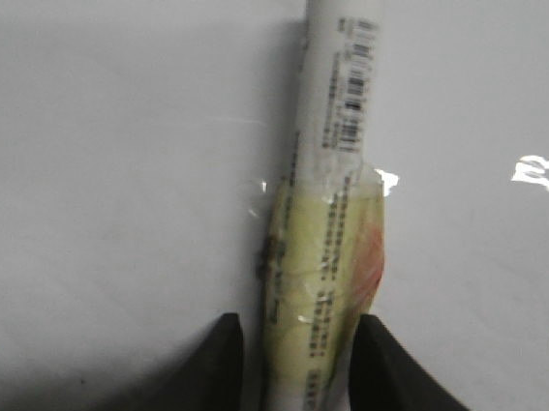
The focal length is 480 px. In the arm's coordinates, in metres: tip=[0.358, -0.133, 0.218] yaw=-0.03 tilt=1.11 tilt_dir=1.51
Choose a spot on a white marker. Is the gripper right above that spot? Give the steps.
White marker: pixel (322, 243)
Spot straight below the gripper: (297, 348)
Offset right in the picture ≈ 0.002 m
Offset up in the picture ≈ 0.009 m
Picture right, in the arm's axes = (cos(yaw), sin(yaw)) = (cos(-0.03), sin(-0.03)) = (1.000, -0.030)
Picture up, in the arm's axes = (-sin(yaw), cos(yaw)) = (0.030, 1.000)
Move = offset right × picture right + offset up × picture up = 0.002 × (1.000, -0.030) + 0.009 × (0.030, 1.000) = (0.002, 0.009) m
Target = tip + move = (0.358, -0.133) + (0.002, 0.009) = (0.360, -0.124) m
Length of the move = √(0.002² + 0.009²) = 0.009 m
Lined up (within 0.02 m)? 0.009 < 0.02, so yes
